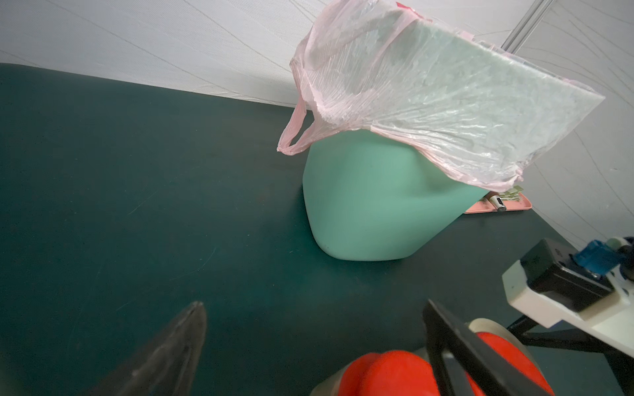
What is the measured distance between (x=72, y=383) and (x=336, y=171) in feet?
0.895

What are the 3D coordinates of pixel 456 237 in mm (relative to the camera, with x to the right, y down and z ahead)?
(272, 83, 423)

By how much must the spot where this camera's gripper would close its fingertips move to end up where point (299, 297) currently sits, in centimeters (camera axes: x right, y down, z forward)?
(-1.7, 6.9, 16.9)

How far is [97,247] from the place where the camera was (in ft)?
0.779

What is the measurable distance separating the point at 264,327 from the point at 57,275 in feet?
0.668

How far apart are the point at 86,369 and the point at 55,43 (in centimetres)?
50.4

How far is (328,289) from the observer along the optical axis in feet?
0.919

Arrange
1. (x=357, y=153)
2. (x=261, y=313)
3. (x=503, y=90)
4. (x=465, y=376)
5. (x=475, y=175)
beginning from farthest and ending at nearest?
(x=261, y=313)
(x=357, y=153)
(x=475, y=175)
(x=503, y=90)
(x=465, y=376)

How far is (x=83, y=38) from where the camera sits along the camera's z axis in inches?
15.47

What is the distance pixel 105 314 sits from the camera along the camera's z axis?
20.4cm

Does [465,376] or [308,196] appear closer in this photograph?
[465,376]

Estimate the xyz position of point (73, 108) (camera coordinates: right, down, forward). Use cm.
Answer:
(-39.0, -12.5, 36.0)

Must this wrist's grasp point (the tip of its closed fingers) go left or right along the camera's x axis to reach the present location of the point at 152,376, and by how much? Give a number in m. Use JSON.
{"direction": "left", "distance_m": 0.048}

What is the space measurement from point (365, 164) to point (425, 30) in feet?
0.324

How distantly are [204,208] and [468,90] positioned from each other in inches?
12.24

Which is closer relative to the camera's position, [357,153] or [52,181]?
[357,153]

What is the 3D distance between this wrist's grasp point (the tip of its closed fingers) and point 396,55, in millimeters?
156

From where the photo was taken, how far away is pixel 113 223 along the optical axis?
0.850ft

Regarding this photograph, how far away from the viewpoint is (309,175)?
33.5cm

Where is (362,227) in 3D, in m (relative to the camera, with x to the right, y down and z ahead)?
(0.055, 0.038, 0.251)

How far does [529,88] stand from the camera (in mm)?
142

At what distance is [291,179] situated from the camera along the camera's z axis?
0.398 meters

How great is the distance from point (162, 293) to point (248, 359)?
0.107 m

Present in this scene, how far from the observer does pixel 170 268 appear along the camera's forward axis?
245mm

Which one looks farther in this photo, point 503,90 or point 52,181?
point 52,181

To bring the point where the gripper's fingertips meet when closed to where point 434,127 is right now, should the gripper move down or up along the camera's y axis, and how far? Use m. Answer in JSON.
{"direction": "up", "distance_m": 0.093}

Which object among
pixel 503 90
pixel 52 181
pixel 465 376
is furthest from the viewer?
pixel 52 181
